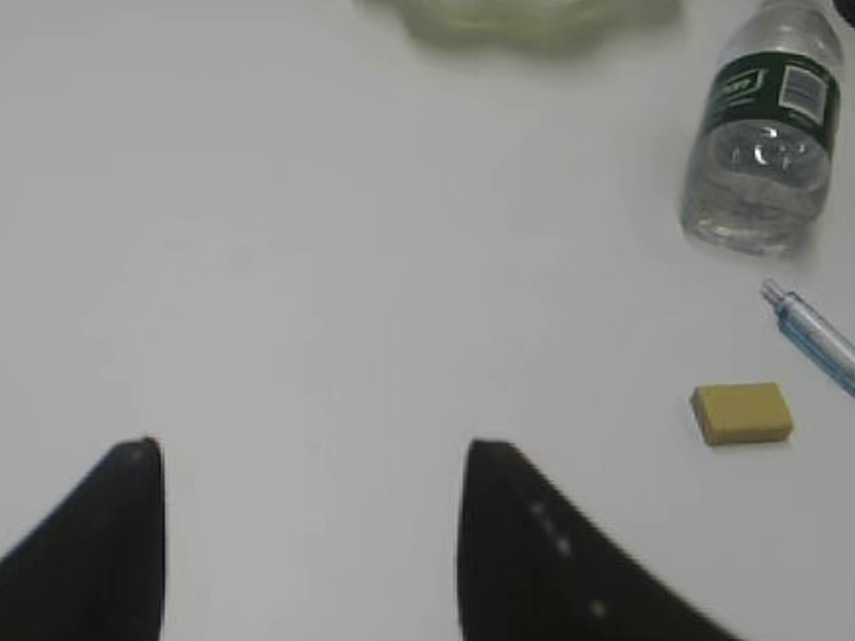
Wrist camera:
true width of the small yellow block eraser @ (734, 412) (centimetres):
2.2
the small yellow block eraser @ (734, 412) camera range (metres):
0.382
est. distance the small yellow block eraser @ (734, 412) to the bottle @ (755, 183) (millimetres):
104
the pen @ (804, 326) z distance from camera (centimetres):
41.3
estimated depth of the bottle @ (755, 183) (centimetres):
42.1
